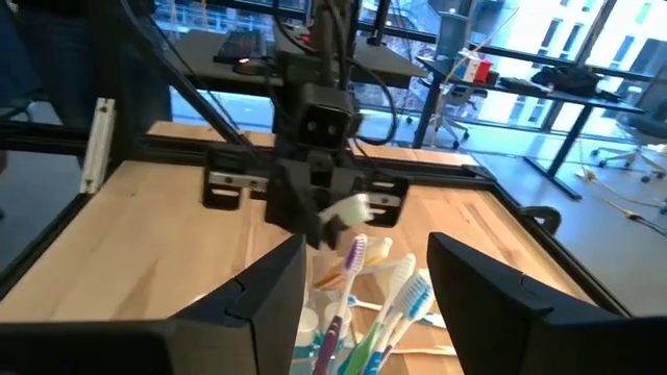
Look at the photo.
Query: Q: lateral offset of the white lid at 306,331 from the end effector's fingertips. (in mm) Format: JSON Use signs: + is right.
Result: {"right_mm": -37}
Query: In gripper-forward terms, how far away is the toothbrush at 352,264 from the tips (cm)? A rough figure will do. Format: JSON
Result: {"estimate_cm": 12}
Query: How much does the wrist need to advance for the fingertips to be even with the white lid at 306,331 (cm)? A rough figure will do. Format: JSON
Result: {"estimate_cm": 11}
